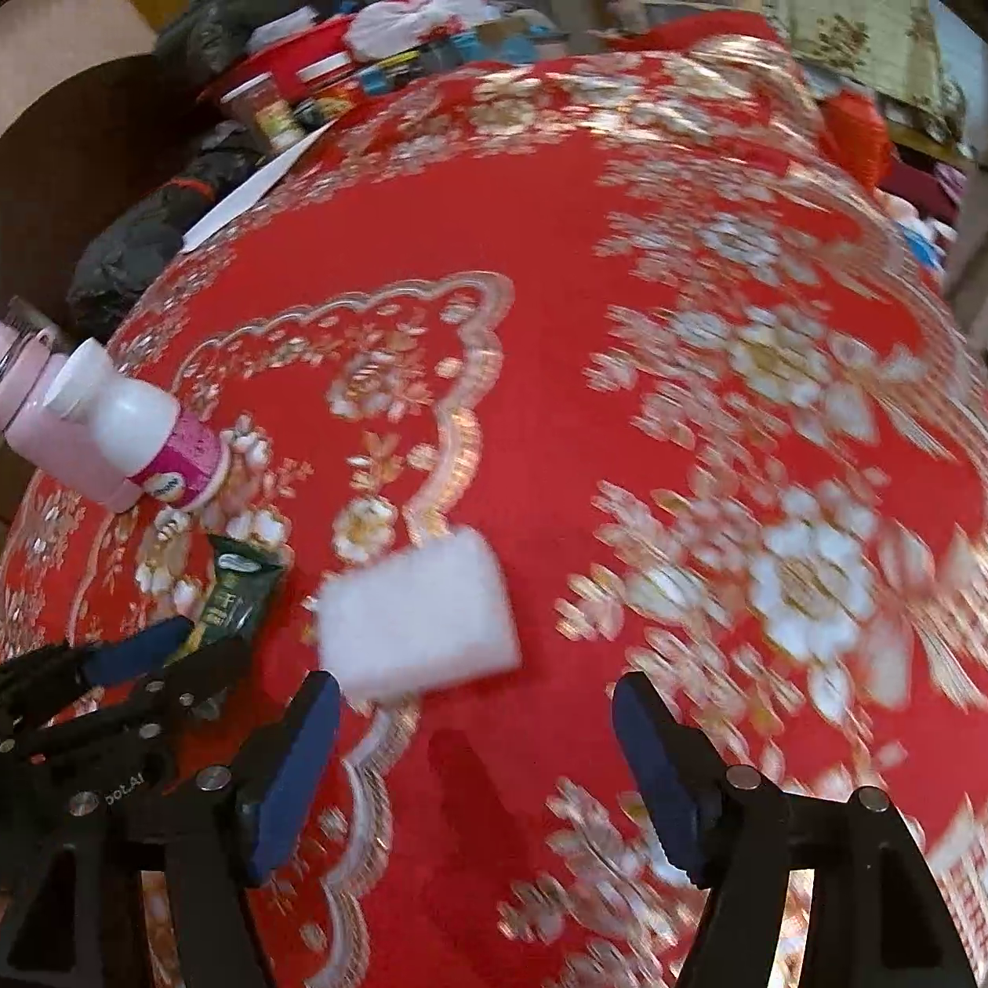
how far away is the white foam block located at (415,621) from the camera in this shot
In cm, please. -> 13.9 centimeters
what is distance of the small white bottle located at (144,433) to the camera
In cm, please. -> 18.8 centimeters
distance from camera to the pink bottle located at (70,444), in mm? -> 208 millimeters
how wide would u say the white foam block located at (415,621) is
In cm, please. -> 4.3 centimeters
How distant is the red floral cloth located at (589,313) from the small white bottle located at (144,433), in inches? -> 8.7 inches
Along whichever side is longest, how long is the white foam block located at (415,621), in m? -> 0.060 meters
